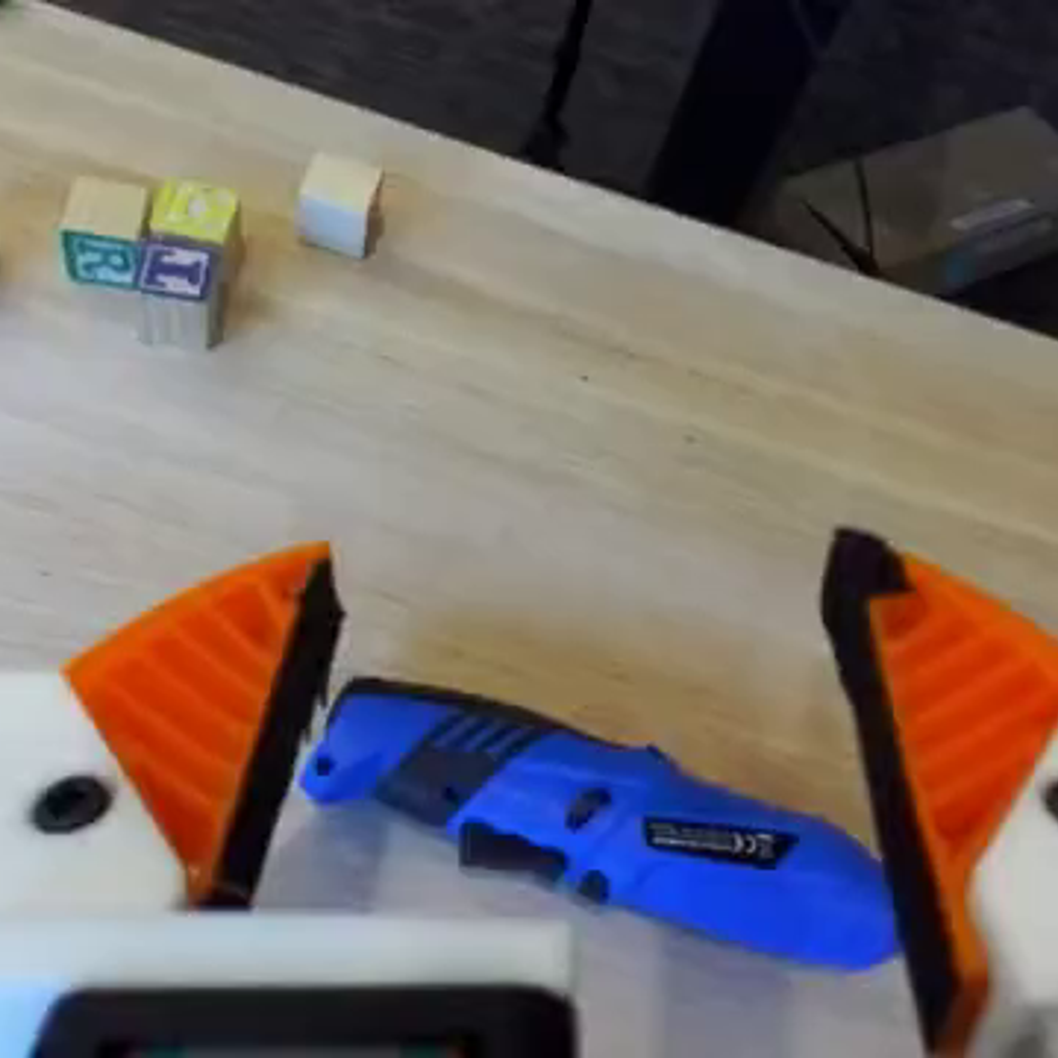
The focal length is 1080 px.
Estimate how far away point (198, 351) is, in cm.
43.0
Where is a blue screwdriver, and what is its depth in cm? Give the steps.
Location: (601, 824)
Edge pixels: (590, 901), (637, 746)
Apparent size = sqrt((637 - 590)^2 + (901 - 746)^2) = 162 px
True size: about 5.0 cm
Distance from the camera = focal length * true size / apparent size = 1080 * 5.0 / 162 = 33.3 cm
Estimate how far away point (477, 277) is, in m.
0.483
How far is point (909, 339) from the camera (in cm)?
52.5
